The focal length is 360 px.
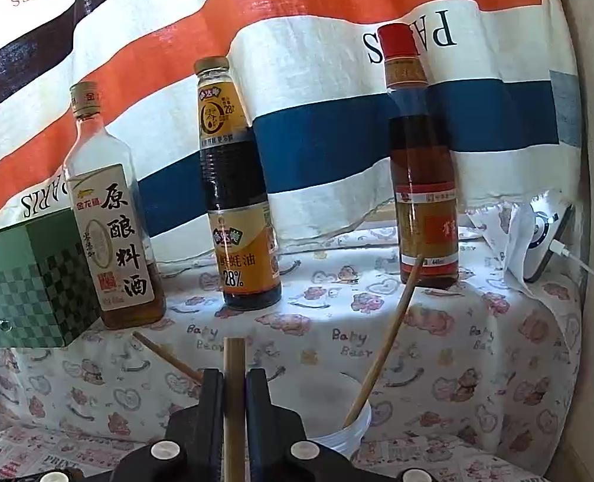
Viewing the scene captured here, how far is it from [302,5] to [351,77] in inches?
3.05

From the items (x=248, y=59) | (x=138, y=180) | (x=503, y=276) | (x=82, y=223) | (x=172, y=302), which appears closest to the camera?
(x=248, y=59)

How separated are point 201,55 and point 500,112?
28.9cm

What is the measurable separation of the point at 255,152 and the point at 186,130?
0.084m

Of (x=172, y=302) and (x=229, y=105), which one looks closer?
(x=229, y=105)

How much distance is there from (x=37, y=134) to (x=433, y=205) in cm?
45.8

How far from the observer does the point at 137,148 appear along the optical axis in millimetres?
346

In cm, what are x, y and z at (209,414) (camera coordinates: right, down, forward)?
(-2.1, 4.5, 8.4)

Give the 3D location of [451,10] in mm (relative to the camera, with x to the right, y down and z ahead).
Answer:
(146, -206, 254)

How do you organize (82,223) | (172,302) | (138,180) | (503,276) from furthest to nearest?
(172,302), (138,180), (503,276), (82,223)

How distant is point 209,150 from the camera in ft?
1.037

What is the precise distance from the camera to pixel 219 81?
0.307 metres

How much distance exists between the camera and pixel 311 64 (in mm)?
269

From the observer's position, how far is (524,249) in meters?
0.307

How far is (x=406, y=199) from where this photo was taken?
1.087 ft

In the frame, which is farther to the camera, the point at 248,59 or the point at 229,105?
the point at 229,105

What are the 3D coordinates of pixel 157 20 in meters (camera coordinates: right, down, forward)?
(-0.130, -0.235, 0.307)

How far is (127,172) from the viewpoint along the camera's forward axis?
31.3 cm

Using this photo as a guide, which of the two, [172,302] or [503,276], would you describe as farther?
[172,302]

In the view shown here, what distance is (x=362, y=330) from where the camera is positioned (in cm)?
30.5

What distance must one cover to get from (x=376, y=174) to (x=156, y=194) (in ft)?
0.739

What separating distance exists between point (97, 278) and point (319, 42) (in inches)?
11.87

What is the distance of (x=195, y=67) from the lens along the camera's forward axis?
12.18 inches
